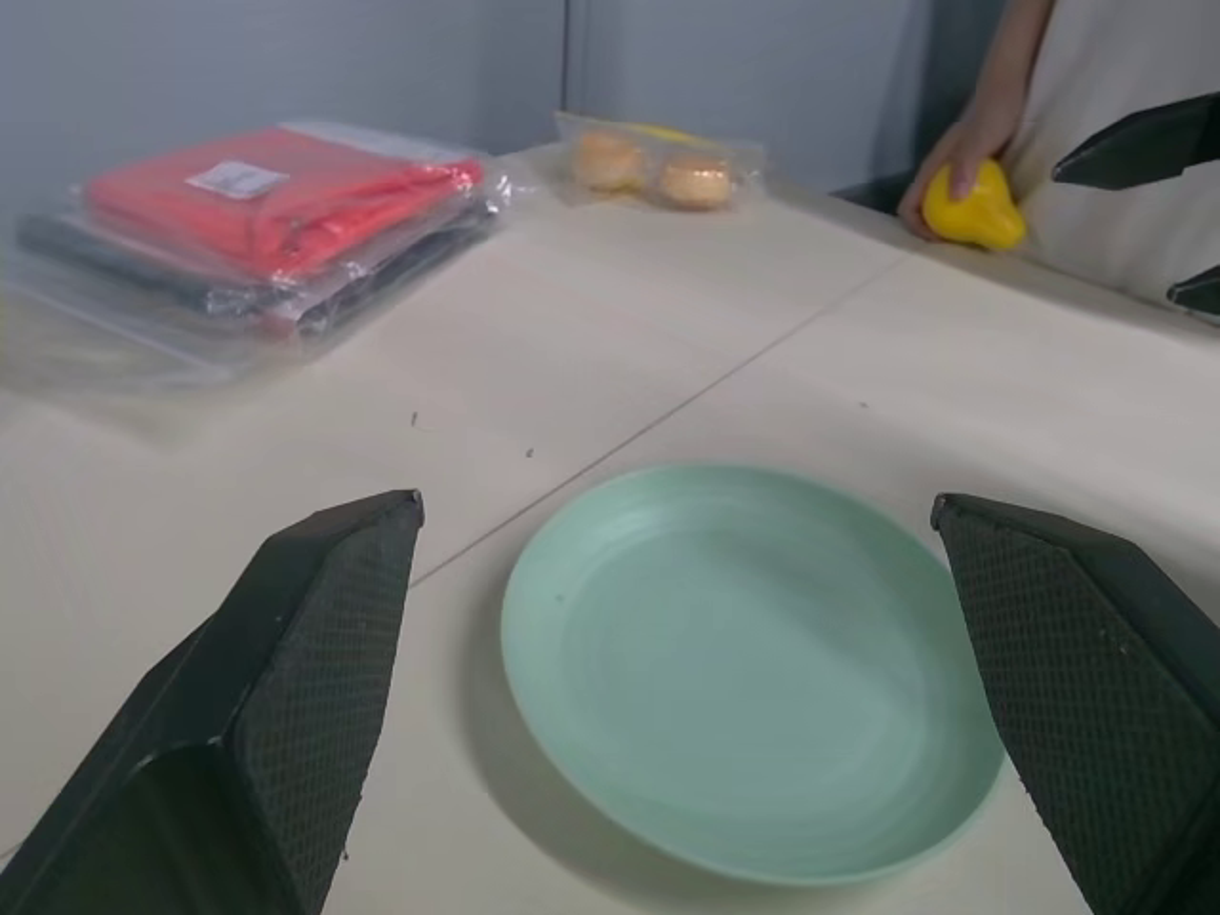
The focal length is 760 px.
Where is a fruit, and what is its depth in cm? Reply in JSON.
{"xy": [973, 206], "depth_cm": 65.7}
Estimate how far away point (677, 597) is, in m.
0.311
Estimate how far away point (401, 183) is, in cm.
50.6
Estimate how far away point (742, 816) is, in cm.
23.6
